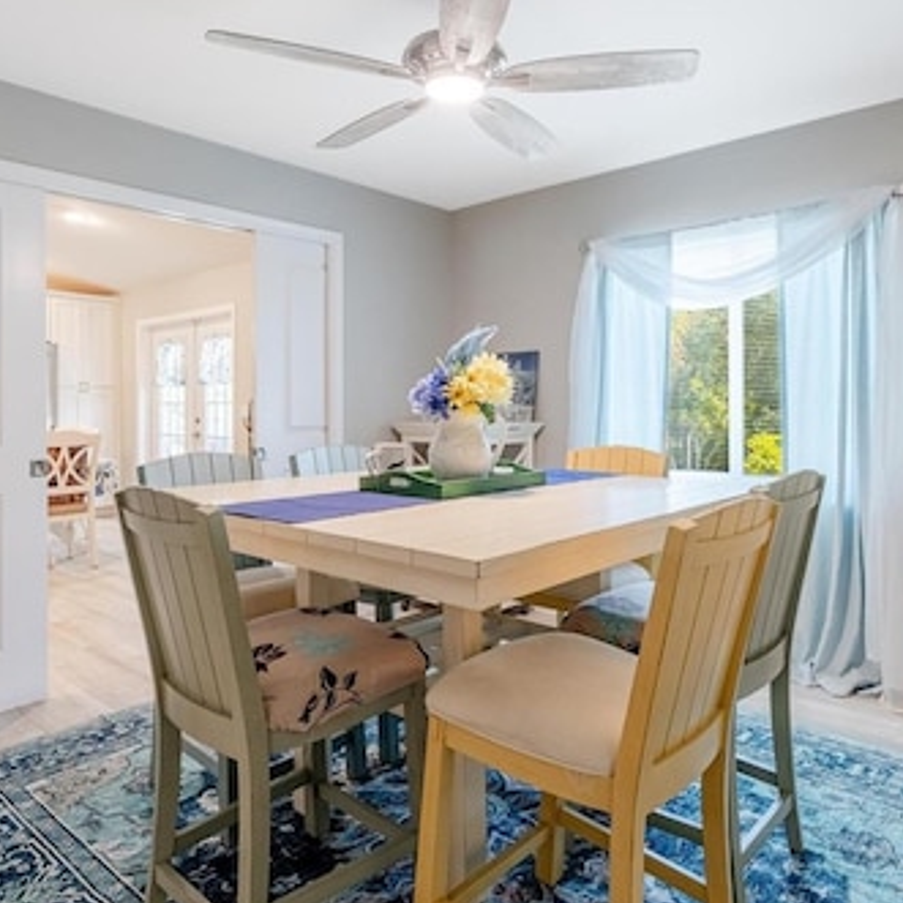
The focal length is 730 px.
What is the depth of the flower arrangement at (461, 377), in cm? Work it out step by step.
Edges: (408, 393), (514, 392)
True span ≈ 30.8 cm
Span in the image = √((514 - 408)² + (393 - 392)²) = 106 px
Depth = focal length × true span / span in the image = 730 × 30.8 / 106 = 212.1 cm
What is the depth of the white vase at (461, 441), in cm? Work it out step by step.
Edges: (427, 455), (495, 455)
True span ≈ 20.1 cm
Span in the image = 495 - 427 = 68 px
Depth = focal length × true span / span in the image = 730 × 20.1 / 68 = 215.8 cm
